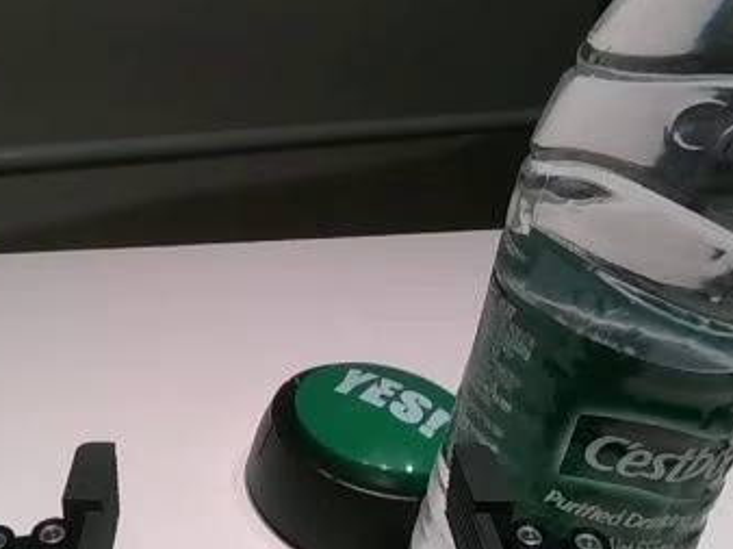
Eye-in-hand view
### camera to the spot at (332, 198) distance pls
Give it in cm. A rough figure will do.
102

### how about the spot at (632, 469), is it farther than 10 centimeters from the camera
Yes or no?
yes

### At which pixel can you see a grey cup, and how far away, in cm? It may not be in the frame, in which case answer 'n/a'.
n/a

### Give a pixel on the bottle, and its distance along the optical axis in cm. It may not be in the frame, in which case answer 'n/a'.
(660, 281), 16 centimeters

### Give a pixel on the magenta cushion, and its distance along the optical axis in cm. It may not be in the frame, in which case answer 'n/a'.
n/a

